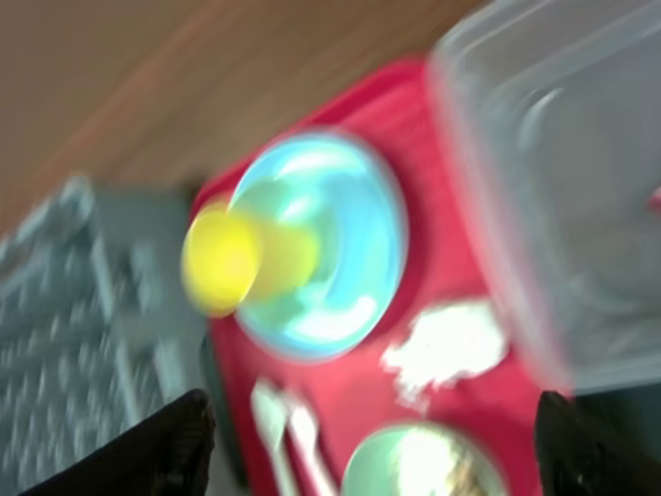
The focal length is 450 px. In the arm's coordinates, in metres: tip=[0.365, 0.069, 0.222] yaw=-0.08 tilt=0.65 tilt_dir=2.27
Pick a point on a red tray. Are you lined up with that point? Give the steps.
Red tray: pixel (382, 110)
Spot straight below the gripper: (510, 322)
Gap right in the picture: about -0.118 m
Gap up in the picture: about 0.148 m
Picture right, in the arm's axes = (cos(yaw), sin(yaw)) = (cos(-0.08), sin(-0.08)) = (0.997, -0.080)
Picture up, in the arm's axes = (-sin(yaw), cos(yaw)) = (0.080, 0.997)
Move = gap right * picture right + gap up * picture up = -0.118 * (0.997, -0.080) + 0.148 * (0.080, 0.997) = (-0.106, 0.157) m
New position = tip + move = (0.365, 0.069) + (-0.106, 0.157) = (0.259, 0.226) m
Length of the move = sqrt((-0.106)^2 + 0.157^2) = 0.189 m
Lined up (within 0.02 m)? 0.189 >= 0.02, so no
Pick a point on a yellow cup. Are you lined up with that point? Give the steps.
Yellow cup: pixel (249, 255)
Spot straight below the gripper: (510, 322)
Gap right in the picture: about -0.177 m
Gap up in the picture: about 0.032 m
Picture right, in the arm's axes = (cos(yaw), sin(yaw)) = (cos(-0.08), sin(-0.08)) = (0.997, -0.080)
Picture up, in the arm's axes = (-sin(yaw), cos(yaw)) = (0.080, 0.997)
Move = gap right * picture right + gap up * picture up = -0.177 * (0.997, -0.080) + 0.032 * (0.080, 0.997) = (-0.174, 0.046) m
New position = tip + move = (0.365, 0.069) + (-0.174, 0.046) = (0.191, 0.115) m
Length of the move = sqrt((-0.174)^2 + 0.046^2) = 0.180 m
Lined up (within 0.02 m)? 0.180 >= 0.02, so no
